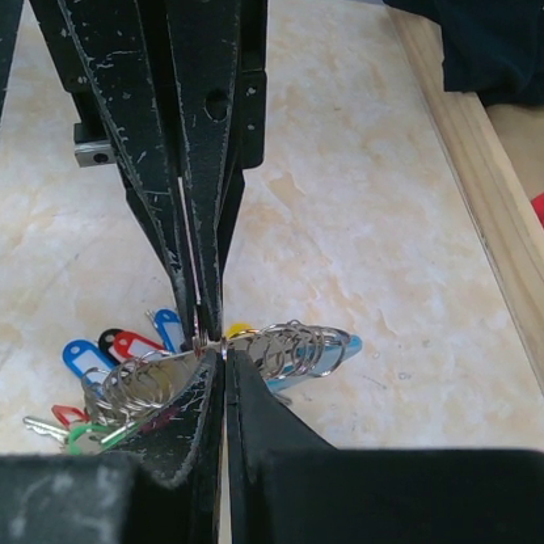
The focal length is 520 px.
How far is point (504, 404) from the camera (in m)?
0.389
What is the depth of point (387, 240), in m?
0.449
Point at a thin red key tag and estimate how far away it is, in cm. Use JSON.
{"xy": [130, 345], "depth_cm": 34.5}
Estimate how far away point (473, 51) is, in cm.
46.5
